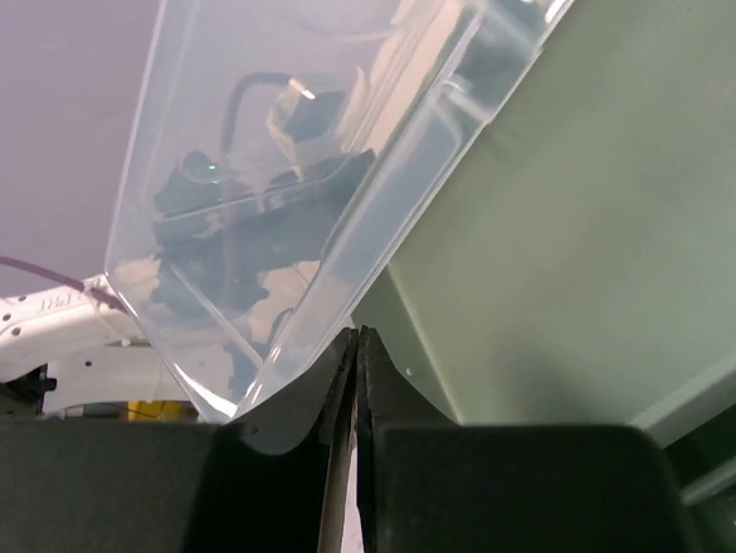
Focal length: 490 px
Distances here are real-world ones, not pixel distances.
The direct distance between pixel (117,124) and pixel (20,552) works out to 29.7 in.
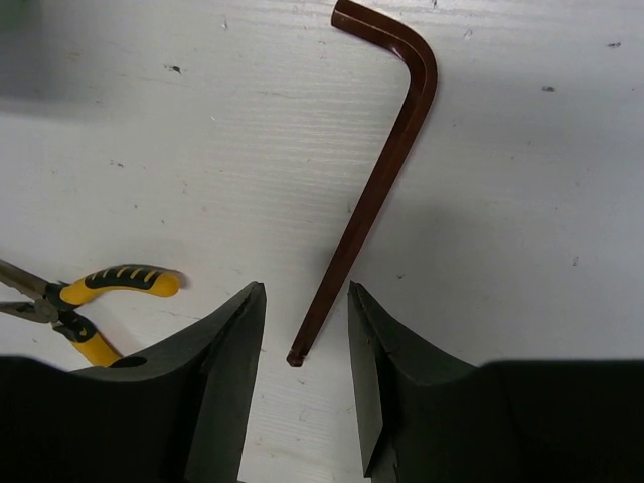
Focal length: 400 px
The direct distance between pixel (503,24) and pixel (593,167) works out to 2.5 in.
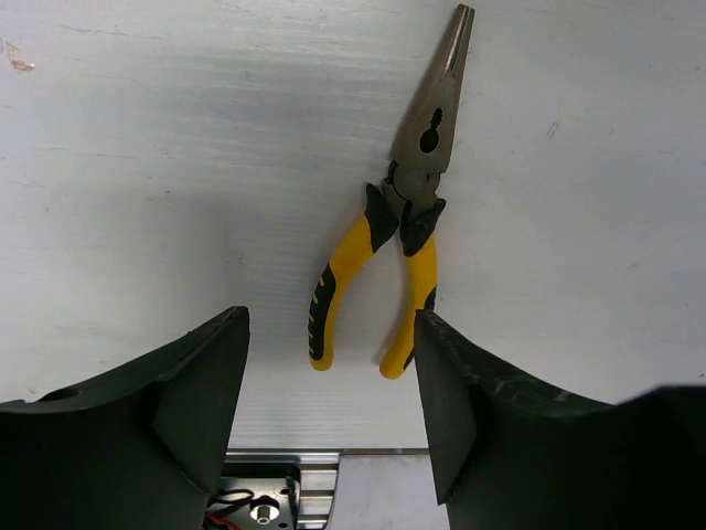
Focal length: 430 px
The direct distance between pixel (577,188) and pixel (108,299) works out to 8.6 in.
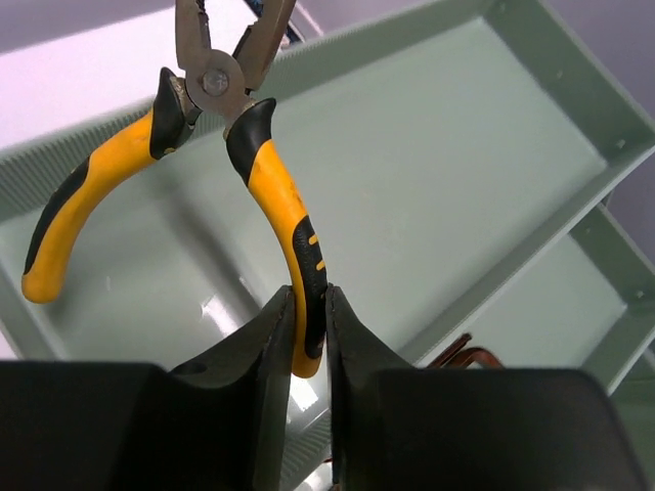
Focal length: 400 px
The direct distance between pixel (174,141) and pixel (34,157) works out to 3.2 in.
